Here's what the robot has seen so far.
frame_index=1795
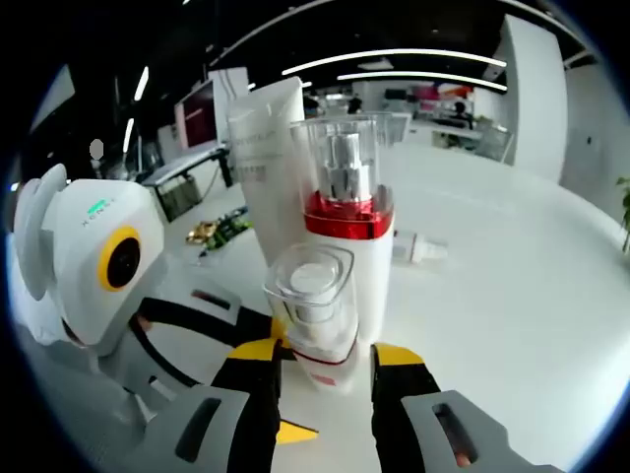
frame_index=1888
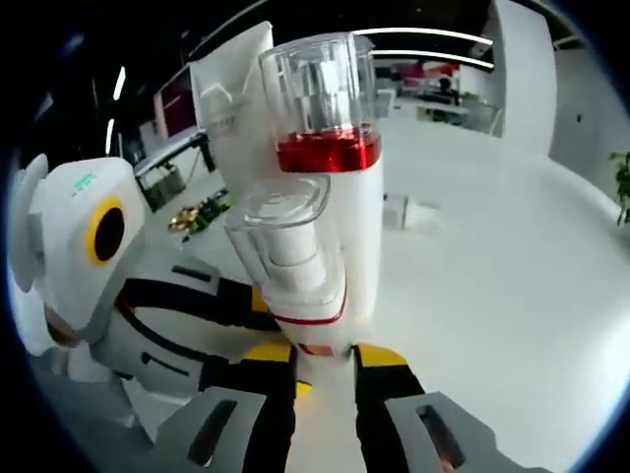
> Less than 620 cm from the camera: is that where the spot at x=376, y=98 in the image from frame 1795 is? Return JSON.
{"estimate": true}
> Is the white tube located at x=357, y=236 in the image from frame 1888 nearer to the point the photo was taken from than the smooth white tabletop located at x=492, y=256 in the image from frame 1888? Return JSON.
{"estimate": true}
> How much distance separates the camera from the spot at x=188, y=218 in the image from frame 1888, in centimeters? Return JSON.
{"estimate_cm": 30.9}
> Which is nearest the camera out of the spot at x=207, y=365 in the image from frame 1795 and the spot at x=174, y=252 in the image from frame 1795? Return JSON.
{"estimate": "spot at x=207, y=365 in the image from frame 1795"}
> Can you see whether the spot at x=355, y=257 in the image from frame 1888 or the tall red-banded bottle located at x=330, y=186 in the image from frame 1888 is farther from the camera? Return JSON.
{"estimate": "spot at x=355, y=257 in the image from frame 1888"}
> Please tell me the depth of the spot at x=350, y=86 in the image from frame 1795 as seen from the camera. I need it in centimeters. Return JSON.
{"estimate_cm": 323.6}
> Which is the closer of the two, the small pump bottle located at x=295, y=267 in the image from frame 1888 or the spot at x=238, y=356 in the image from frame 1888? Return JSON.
{"estimate": "small pump bottle located at x=295, y=267 in the image from frame 1888"}
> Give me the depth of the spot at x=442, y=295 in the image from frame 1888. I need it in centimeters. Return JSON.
{"estimate_cm": 15.2}
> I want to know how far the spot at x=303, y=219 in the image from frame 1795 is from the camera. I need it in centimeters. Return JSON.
{"estimate_cm": 11.1}
